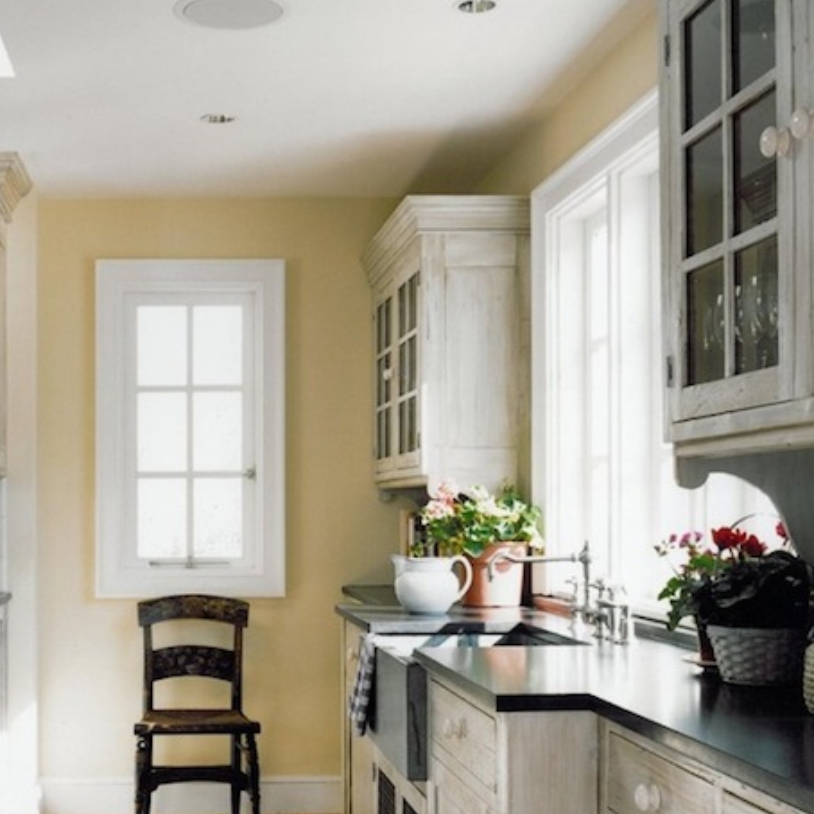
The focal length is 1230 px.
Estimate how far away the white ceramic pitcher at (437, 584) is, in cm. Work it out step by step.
Opposite edges: (394, 583), (471, 583)
Actual size ≈ 23.7 cm
Size in the image = 471 − 394 = 77 px
Depth = focal length × actual size / size in the image = 1230 × 23.7 / 77 = 378.6 cm
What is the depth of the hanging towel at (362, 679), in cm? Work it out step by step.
Opposite edges: (366, 634), (359, 736)
Actual size ≈ 27.5 cm
Size in the image = √((366 − 359)² + (736 − 634)²) = 102 px
Depth = focal length × actual size / size in the image = 1230 × 27.5 / 102 = 331.6 cm
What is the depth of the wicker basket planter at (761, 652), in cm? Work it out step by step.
Opposite edges: (712, 654), (802, 659)
Actual size ≈ 16.4 cm
Size in the image = √((802 − 712)² + (659 − 654)²) = 90 px
Depth = focal length × actual size / size in the image = 1230 × 16.4 / 90 = 224.1 cm
